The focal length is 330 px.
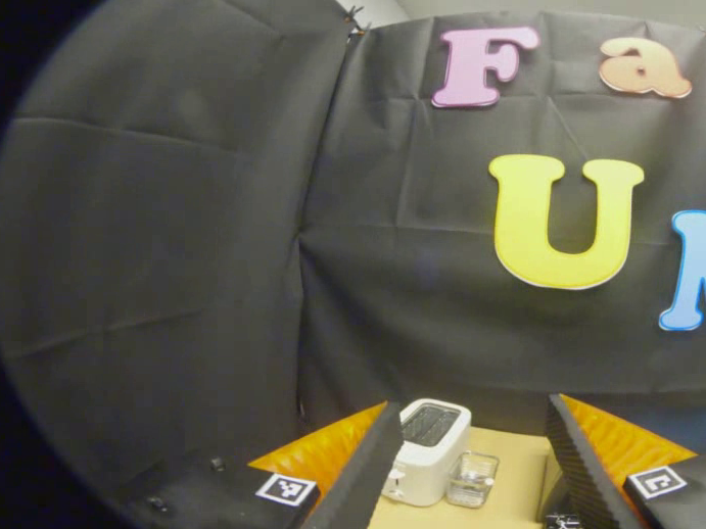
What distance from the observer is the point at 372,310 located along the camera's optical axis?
33.47 inches

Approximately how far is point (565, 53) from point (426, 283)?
805 millimetres

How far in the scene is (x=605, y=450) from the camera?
0.069 metres

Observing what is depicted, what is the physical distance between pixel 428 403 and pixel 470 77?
0.936 m

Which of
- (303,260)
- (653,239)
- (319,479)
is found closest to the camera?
(319,479)

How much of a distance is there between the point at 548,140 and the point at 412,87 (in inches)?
17.01

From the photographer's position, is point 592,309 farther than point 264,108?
No

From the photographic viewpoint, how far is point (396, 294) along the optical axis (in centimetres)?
81.0

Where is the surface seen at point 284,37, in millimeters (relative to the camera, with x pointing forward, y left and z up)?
(707, 270, 703)

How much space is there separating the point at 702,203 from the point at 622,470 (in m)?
0.778

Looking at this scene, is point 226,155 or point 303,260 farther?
point 303,260

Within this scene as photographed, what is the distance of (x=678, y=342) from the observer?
42.5 cm

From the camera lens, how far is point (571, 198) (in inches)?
23.03

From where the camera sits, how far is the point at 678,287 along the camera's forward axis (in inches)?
17.00

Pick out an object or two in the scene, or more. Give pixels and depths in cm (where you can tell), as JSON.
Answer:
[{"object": "small clear container", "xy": [473, 481]}, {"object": "white toaster", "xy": [427, 461], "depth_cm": 42.3}]

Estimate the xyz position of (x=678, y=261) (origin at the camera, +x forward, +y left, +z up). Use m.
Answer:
(0.431, -0.670, 0.001)

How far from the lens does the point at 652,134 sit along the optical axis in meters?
0.451

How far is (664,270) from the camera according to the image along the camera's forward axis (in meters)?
0.453
